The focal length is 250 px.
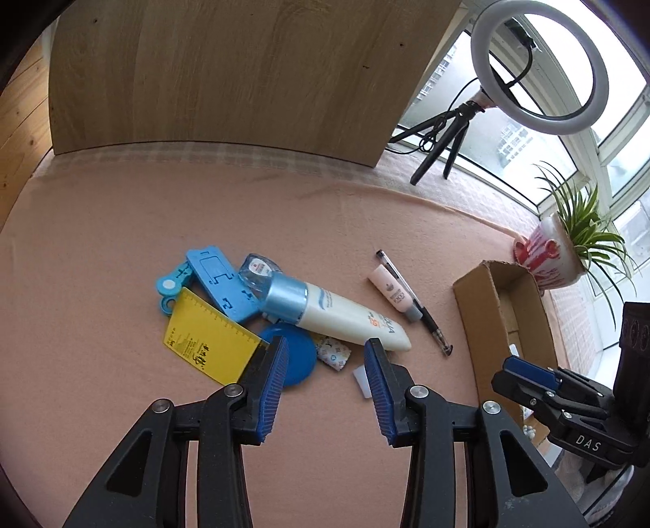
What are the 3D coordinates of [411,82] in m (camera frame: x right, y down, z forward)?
(0.119, -0.274, 0.259)

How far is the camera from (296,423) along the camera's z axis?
0.176 m

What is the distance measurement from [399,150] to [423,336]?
38.1cm

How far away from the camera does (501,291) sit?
35.6 cm

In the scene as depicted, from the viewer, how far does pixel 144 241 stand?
0.193 meters

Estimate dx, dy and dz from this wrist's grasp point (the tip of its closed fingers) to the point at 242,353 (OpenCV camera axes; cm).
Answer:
(-6.2, 2.2, 4.3)

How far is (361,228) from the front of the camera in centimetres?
29.7

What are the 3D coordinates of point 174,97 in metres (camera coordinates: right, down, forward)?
(-0.192, -0.226, 0.210)

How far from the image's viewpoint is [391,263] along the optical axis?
0.277 m

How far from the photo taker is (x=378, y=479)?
0.170 metres

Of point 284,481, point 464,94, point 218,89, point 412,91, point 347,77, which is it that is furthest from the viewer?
point 464,94

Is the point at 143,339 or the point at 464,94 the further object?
the point at 464,94

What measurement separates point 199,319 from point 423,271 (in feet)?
0.854

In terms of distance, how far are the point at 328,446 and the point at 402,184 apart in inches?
15.27

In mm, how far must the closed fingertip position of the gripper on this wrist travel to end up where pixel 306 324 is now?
53

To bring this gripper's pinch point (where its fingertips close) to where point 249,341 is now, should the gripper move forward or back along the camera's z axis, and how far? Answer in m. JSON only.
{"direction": "forward", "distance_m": 0.044}

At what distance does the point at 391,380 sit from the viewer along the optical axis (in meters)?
0.082

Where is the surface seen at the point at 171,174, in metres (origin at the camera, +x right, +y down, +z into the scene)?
(-0.183, -0.120, 0.235)

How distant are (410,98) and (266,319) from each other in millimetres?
350

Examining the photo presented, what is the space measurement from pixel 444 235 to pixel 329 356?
27.4 cm

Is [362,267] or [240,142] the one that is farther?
[240,142]

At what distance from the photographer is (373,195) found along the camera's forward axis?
0.333 meters

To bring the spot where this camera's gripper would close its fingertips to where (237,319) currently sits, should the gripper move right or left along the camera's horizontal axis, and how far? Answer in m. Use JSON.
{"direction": "left", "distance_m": 0.067}

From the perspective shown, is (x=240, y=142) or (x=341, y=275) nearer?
(x=341, y=275)

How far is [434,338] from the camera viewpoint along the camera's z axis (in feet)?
0.862

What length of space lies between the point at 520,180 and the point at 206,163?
3.057 ft

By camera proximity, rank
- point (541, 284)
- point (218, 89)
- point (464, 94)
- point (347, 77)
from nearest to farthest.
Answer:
point (218, 89)
point (347, 77)
point (464, 94)
point (541, 284)
